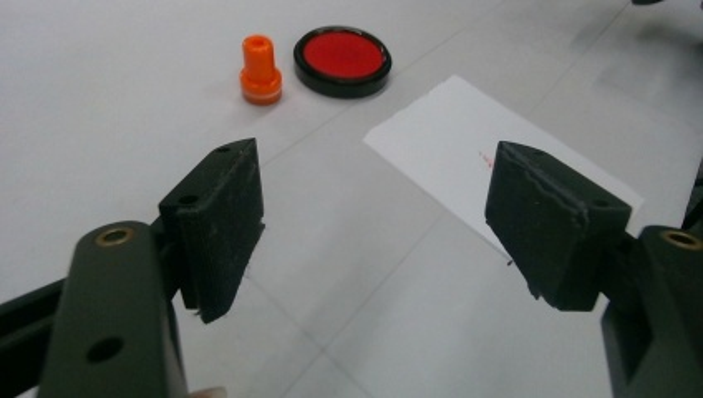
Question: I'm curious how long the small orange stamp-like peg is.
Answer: 3.9 centimetres.

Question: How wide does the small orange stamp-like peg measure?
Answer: Somewhere near 2.1 centimetres.

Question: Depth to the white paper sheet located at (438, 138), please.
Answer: Roughly 22.9 centimetres.

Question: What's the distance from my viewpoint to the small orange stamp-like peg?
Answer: Roughly 21.4 centimetres from the viewpoint.

